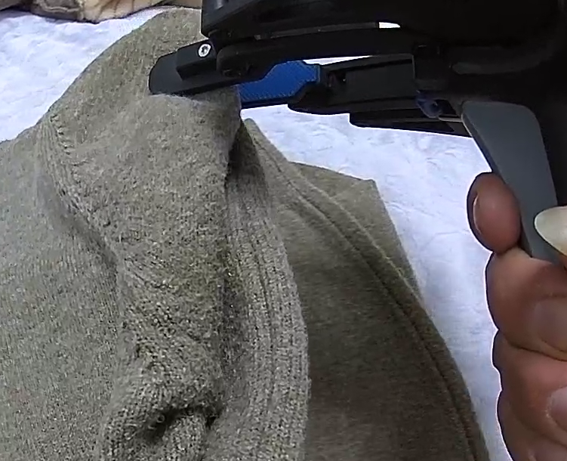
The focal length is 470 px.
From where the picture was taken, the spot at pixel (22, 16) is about 17.4 in away.
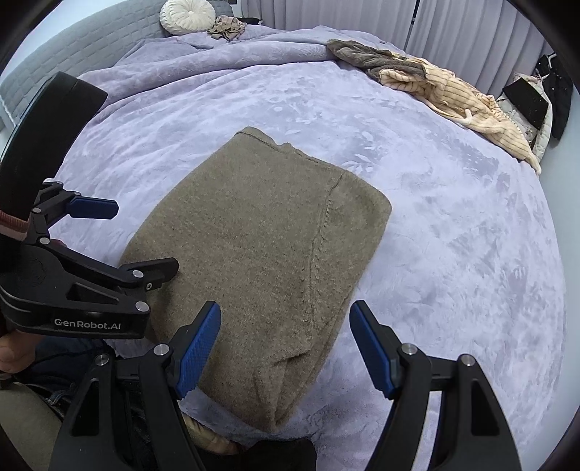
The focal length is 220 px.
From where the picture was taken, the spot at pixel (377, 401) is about 6.0 in away.
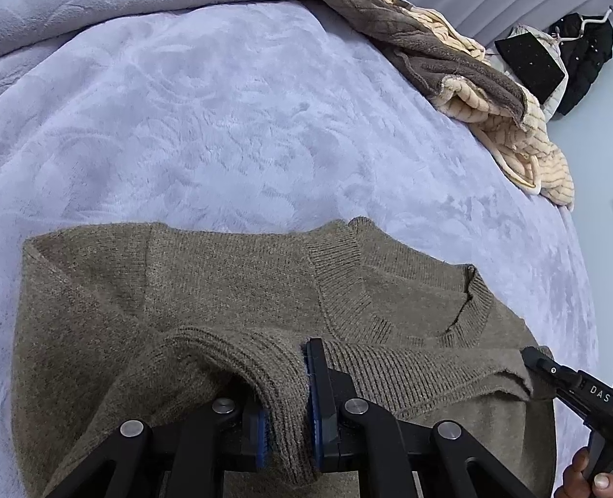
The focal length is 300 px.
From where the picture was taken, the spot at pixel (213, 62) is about 7.1 in away.
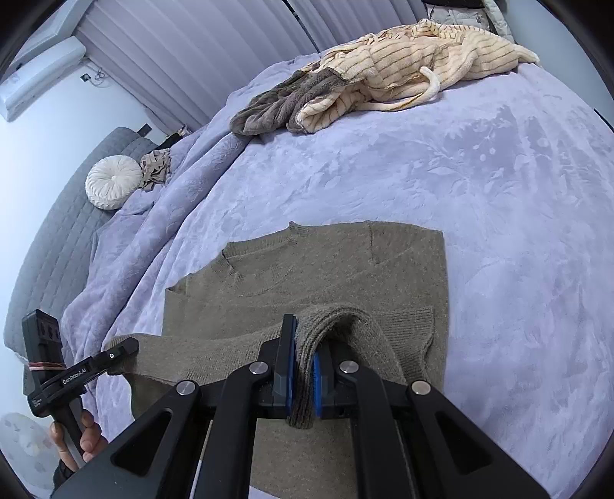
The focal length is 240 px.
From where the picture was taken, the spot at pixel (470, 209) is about 7.8 in away.
